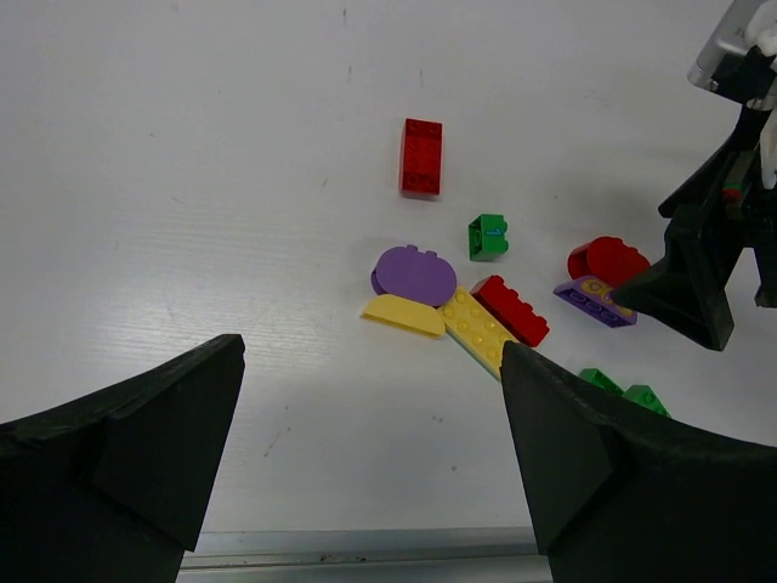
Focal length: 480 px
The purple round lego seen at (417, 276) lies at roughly 36.3 cm from the camera.
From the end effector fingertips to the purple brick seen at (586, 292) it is 29.1 cm.
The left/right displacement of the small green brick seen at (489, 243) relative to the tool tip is 8.5 cm to the right.
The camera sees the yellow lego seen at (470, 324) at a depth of 37.7 cm.
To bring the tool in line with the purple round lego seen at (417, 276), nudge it right.
